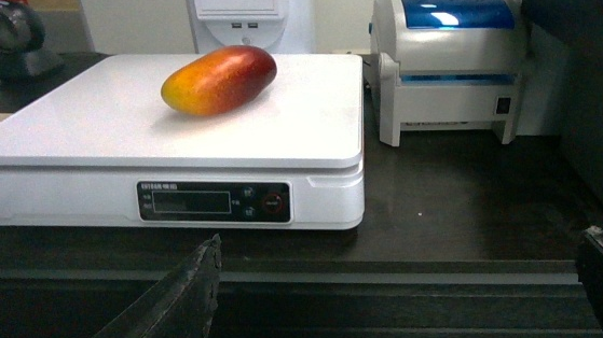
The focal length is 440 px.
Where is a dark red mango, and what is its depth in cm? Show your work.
Location: (218, 80)
Edges: (166, 104), (274, 59)
Size in the image = √((274 - 166)² + (104 - 59)²) = 117 px
Actual size ≈ 11.7 cm
Distance = focal length · actual size / size in the image = 440 · 11.7 / 117 = 44.0 cm
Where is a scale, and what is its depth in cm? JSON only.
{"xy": [131, 128], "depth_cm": 40.9}
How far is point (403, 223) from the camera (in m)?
0.428
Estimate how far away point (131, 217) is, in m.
0.385
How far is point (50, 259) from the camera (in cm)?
38.4
